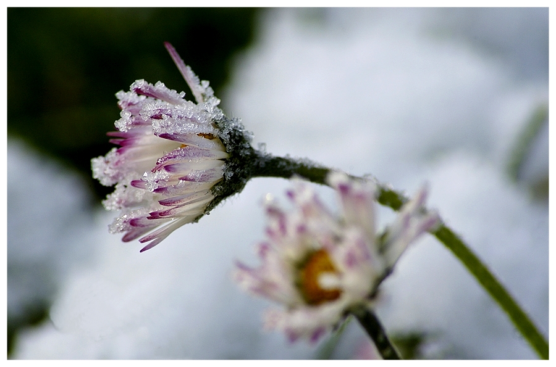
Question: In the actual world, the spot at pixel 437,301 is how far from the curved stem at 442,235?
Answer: 3cm

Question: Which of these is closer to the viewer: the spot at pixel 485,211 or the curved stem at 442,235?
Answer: the curved stem at 442,235

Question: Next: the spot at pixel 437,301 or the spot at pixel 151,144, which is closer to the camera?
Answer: the spot at pixel 151,144

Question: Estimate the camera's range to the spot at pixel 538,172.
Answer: 10cm

